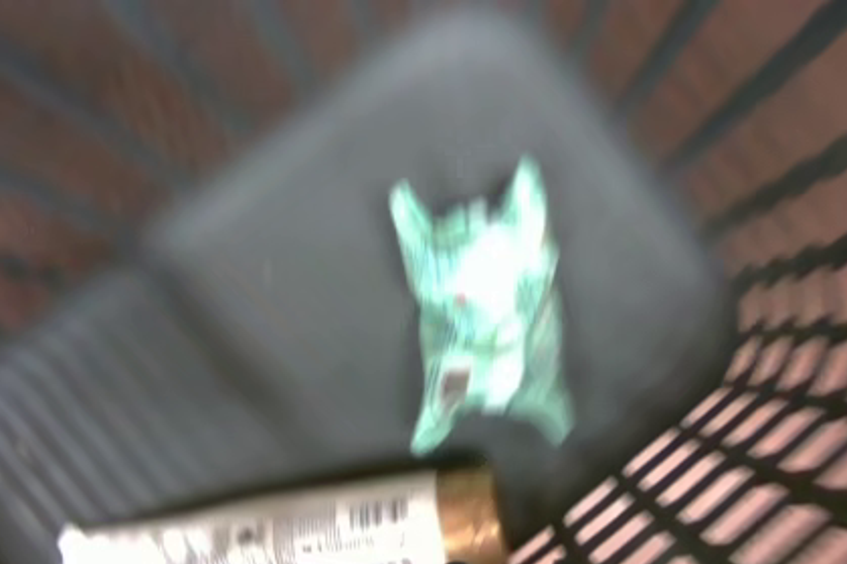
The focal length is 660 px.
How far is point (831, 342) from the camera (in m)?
0.245
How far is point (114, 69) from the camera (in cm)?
22.3
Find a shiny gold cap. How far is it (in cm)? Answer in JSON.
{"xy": [463, 488], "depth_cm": 28.9}
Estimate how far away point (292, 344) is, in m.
0.324
